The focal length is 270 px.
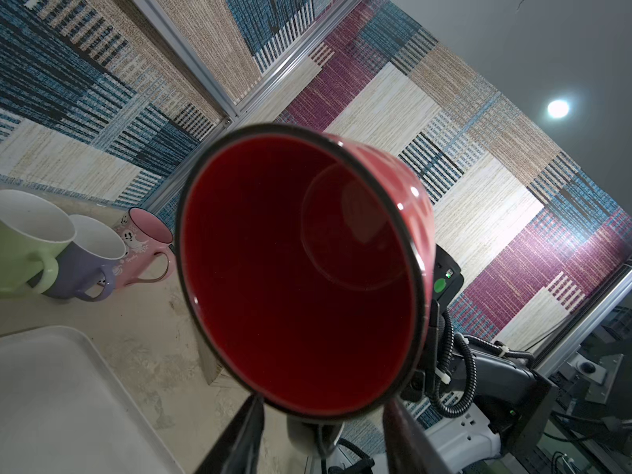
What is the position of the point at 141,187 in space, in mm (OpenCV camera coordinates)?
(-465, -126, 726)

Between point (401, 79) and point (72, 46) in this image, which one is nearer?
point (72, 46)

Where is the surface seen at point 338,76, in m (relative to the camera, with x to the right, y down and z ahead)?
(0.066, -0.437, 0.755)

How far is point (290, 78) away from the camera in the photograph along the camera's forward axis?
0.777 meters

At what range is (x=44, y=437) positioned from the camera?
0.267 metres

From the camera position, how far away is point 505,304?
0.673 m

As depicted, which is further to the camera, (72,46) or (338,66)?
(338,66)

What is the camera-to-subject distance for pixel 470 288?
683mm

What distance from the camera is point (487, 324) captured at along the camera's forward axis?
2.231 ft

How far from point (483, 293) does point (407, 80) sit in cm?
58.0

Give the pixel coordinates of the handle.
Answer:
(318, 432)

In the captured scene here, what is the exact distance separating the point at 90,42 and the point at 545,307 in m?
1.103

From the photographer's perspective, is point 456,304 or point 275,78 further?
point 275,78

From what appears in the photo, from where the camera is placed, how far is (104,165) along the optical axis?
0.614 metres

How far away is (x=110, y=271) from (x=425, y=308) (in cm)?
48.8

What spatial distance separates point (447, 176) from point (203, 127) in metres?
0.687

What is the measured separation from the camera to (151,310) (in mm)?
479

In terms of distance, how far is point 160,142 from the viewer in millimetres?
682
